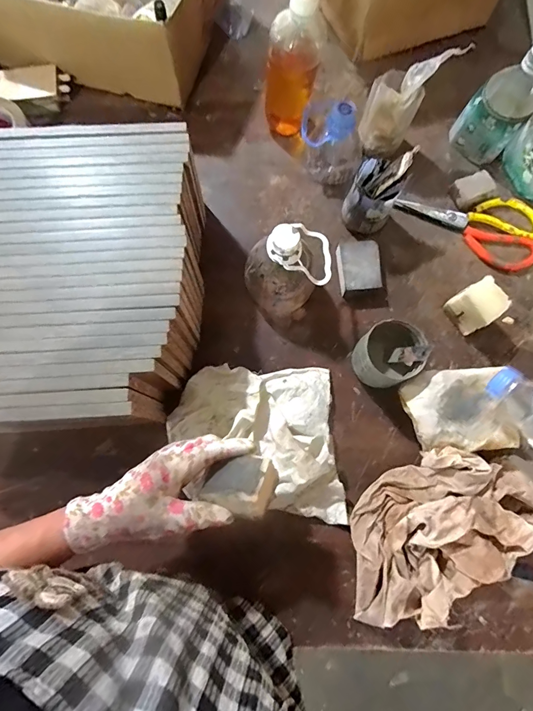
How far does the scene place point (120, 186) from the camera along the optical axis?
0.402 metres

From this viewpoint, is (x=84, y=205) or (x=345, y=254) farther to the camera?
(x=345, y=254)

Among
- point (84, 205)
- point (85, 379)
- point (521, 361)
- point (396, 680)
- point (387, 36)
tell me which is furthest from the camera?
point (396, 680)

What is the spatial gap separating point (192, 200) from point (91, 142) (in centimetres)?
11.8

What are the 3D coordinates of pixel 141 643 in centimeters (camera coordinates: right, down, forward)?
(-8.0, 18.6, 24.5)

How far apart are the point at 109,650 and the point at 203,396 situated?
0.264 m

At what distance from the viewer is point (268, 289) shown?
17.67 inches

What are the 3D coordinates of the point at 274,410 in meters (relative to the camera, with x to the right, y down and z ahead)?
(0.010, 0.067, 0.458)

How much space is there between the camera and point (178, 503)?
0.332 meters

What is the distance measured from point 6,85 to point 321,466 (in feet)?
2.254

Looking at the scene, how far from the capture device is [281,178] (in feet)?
1.805

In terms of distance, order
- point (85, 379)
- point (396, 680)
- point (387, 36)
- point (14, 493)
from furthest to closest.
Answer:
point (396, 680) → point (387, 36) → point (14, 493) → point (85, 379)

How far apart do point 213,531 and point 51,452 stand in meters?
0.220

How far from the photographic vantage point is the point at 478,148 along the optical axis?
54.6 cm

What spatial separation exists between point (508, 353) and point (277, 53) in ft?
1.553

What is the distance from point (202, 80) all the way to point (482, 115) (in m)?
0.407

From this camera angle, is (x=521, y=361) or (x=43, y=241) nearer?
(x=43, y=241)

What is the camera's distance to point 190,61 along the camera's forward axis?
0.543 meters

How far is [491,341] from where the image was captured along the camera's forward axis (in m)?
0.509

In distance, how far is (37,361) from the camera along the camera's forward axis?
35.4 cm

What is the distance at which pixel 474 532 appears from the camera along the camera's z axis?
40.7cm

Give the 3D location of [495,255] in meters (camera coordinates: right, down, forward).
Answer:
(0.319, -0.139, 0.529)

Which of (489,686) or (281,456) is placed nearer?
(281,456)
